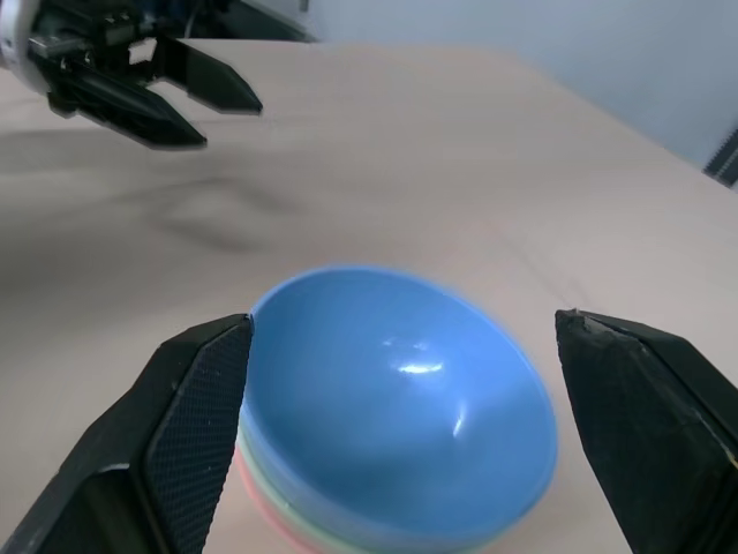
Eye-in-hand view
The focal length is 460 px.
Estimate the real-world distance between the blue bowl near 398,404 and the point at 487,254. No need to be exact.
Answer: Around 8in
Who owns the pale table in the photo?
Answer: Can't tell from the photo.
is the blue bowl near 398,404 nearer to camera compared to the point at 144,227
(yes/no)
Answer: Yes
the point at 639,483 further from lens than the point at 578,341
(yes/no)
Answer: No
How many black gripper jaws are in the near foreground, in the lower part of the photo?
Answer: There are two black gripper jaws in the near foreground.
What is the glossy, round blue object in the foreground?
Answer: It is a bowl.
